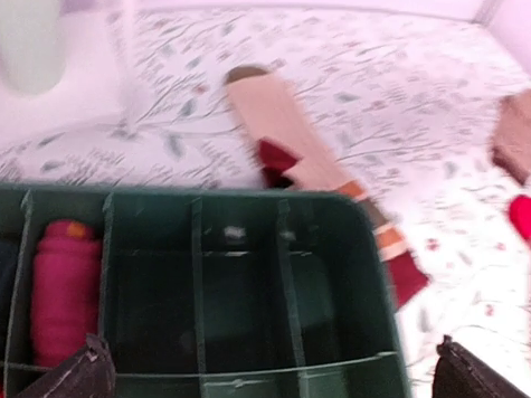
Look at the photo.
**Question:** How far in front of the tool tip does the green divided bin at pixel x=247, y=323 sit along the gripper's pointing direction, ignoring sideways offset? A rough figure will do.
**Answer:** Approx. 14 cm.

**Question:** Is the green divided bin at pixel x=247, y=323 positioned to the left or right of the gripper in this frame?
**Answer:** Left.

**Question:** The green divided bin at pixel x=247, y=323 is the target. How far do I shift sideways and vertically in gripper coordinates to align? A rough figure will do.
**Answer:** 2 cm left, then 14 cm down.

